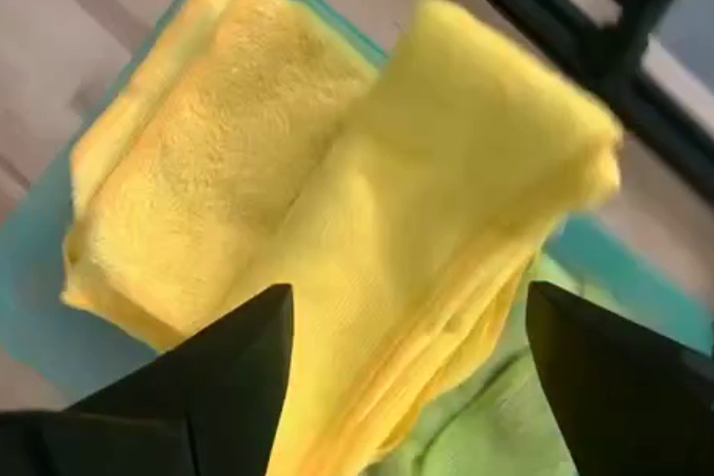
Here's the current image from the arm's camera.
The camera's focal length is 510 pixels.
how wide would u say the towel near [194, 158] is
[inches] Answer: 3.2
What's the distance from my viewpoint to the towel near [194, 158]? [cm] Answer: 20.6
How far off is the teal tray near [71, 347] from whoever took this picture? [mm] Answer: 270
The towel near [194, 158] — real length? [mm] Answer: 154
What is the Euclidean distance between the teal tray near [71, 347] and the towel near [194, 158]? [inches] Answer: 5.6
